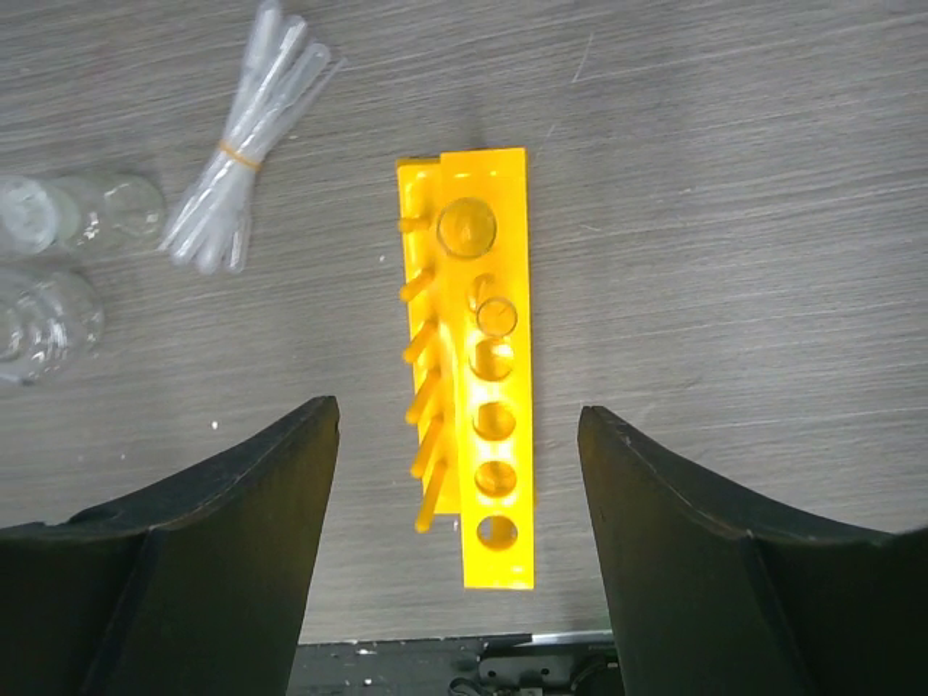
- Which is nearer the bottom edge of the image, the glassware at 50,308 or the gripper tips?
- the gripper tips
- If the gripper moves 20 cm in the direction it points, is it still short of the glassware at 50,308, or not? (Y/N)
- N
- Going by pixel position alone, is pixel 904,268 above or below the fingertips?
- above
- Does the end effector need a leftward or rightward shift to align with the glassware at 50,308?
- left
